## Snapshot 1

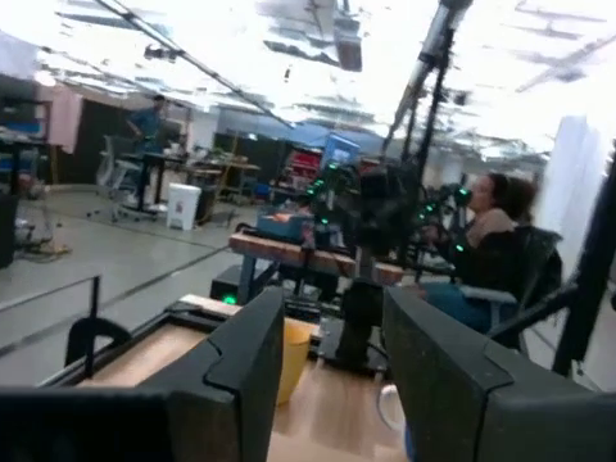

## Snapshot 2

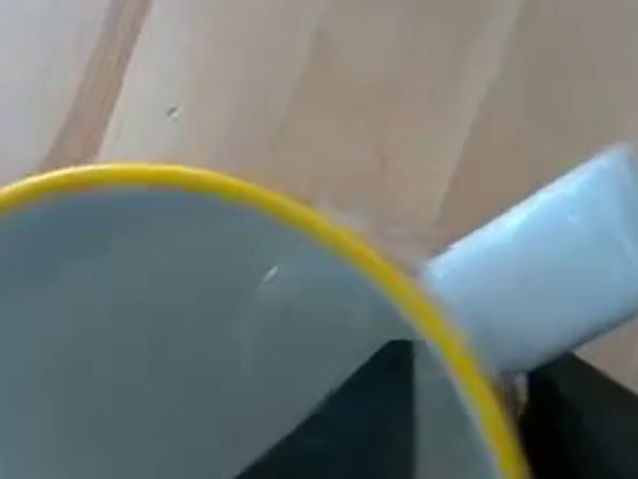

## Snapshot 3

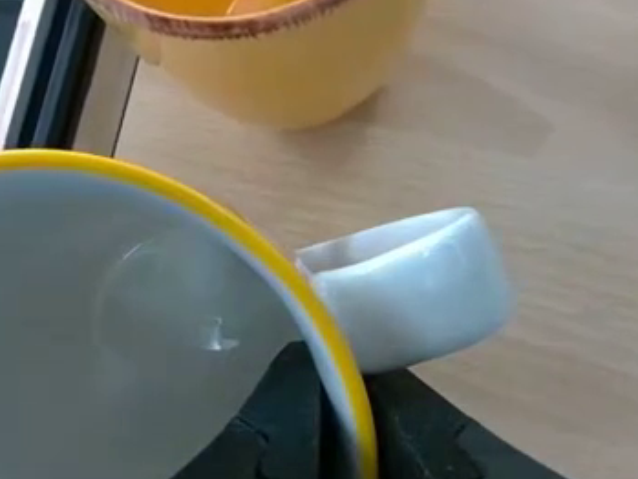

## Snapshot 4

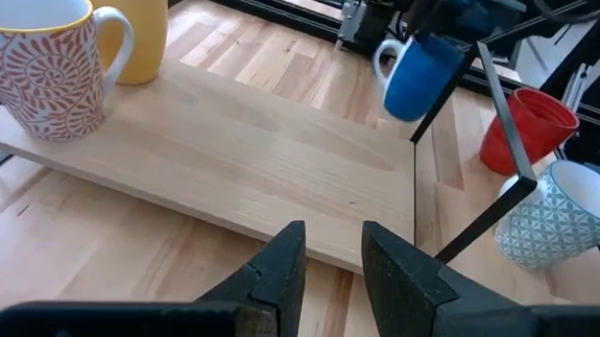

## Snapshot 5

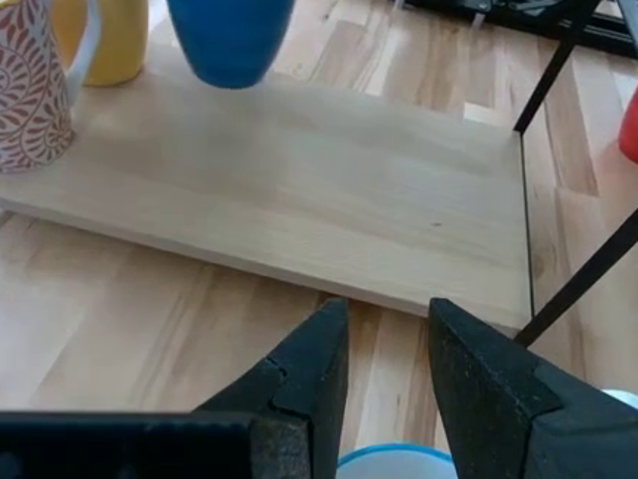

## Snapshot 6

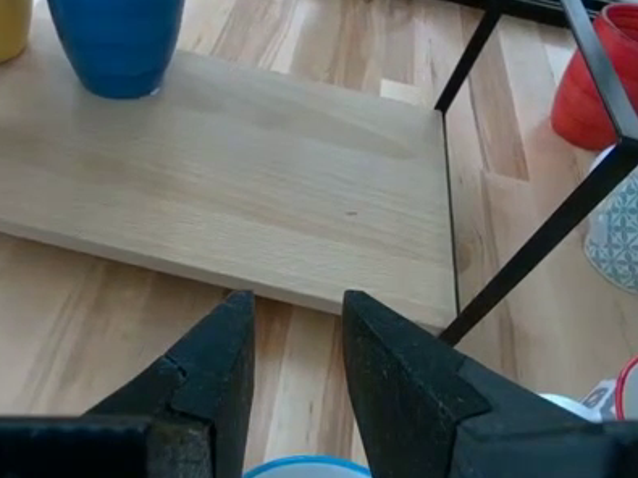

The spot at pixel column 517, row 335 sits 1 foot from the camera.
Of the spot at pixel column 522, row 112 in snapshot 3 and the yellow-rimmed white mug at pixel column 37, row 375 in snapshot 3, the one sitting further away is the spot at pixel column 522, row 112 in snapshot 3.
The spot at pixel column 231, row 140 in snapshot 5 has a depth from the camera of 1 foot.
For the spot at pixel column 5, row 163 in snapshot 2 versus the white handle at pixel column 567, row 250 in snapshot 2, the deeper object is the spot at pixel column 5, row 163 in snapshot 2.
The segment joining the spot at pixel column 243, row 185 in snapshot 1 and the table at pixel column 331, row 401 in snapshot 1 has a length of 17 feet.
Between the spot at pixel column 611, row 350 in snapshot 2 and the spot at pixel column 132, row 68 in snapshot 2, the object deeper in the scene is the spot at pixel column 132, row 68 in snapshot 2.
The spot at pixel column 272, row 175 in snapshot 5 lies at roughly 1 foot from the camera.
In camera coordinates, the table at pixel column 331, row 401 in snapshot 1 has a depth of 2 feet.
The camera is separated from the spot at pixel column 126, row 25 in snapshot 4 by 1 foot.
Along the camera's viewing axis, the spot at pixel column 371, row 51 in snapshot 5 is 2 feet out.
